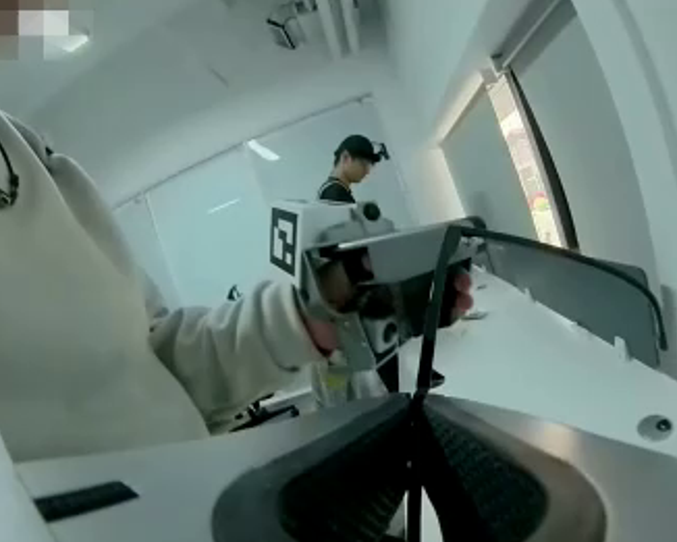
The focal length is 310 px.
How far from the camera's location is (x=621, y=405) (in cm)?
40.6

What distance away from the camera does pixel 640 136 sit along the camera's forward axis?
0.359 meters

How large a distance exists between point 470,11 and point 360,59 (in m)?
1.779

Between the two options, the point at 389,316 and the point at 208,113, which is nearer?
the point at 389,316

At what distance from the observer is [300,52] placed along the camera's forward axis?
7.539ft

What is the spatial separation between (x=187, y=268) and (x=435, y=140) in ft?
7.489

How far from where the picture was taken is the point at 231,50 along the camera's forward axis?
2.310m

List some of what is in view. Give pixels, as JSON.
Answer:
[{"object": "glasses", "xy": [432, 333]}]

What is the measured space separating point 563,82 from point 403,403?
1112 millimetres

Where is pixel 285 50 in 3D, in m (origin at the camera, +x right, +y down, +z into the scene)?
(-0.530, -1.815, 2.300)

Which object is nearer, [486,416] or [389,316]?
[486,416]

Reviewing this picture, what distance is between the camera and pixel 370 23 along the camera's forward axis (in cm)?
219.3

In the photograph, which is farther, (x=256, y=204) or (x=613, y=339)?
(x=256, y=204)

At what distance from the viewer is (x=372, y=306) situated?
0.253m

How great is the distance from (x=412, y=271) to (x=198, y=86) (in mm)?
2965

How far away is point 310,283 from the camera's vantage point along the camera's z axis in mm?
244

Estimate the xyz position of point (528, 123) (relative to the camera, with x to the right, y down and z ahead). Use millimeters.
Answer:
(732, -588, 989)

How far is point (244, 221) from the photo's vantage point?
2563 millimetres
